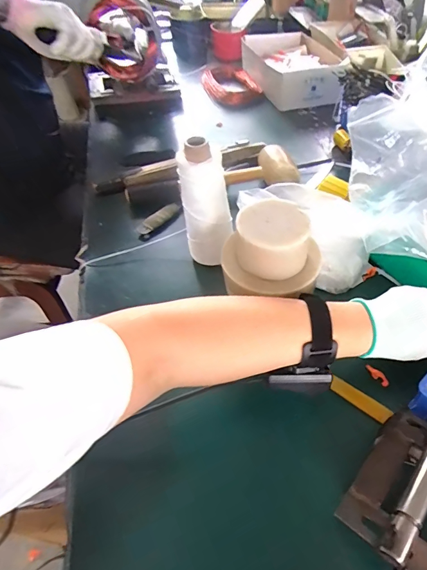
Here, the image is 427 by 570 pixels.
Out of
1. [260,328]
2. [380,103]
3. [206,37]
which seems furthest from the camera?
[206,37]

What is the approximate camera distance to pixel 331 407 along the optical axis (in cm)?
39.0

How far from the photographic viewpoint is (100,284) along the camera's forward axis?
593 mm

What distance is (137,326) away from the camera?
313mm

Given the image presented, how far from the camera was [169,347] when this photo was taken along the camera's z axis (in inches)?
12.32

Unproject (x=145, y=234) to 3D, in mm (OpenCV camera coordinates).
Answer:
(-101, -76, 630)

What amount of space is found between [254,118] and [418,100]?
22.04 inches

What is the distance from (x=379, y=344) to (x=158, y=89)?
80.2cm

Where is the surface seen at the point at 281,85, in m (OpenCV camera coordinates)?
(0.158, -0.434, 0.857)

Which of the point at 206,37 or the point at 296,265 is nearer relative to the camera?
the point at 296,265

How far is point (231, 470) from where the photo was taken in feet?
1.19

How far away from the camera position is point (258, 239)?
1.260 feet

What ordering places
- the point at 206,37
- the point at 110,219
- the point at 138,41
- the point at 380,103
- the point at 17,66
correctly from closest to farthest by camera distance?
the point at 380,103, the point at 110,219, the point at 17,66, the point at 138,41, the point at 206,37

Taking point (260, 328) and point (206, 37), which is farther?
point (206, 37)

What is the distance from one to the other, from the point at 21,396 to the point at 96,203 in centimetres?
51.2

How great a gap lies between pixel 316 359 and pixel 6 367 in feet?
0.80

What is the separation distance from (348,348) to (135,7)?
2.453ft

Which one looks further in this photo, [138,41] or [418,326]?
[138,41]

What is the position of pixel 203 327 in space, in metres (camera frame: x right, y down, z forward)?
(-0.006, 0.037, 0.322)

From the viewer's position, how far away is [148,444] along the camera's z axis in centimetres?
38.0

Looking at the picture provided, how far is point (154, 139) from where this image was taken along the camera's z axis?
0.84m

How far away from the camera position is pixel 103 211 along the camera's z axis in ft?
2.21

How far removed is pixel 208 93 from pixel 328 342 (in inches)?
31.50
